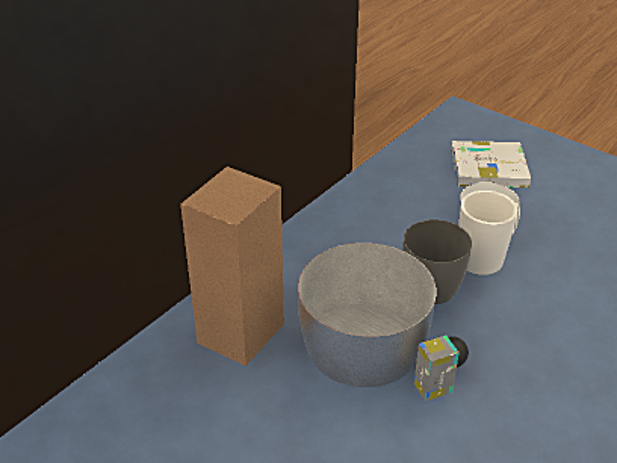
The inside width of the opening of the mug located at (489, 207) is 0.076m.
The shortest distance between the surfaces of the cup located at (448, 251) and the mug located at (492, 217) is 0.016m.
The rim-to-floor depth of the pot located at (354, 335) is 0.106m.
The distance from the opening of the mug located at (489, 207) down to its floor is 0.102m.
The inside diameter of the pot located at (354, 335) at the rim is 0.182m.
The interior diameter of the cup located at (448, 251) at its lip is 0.096m.
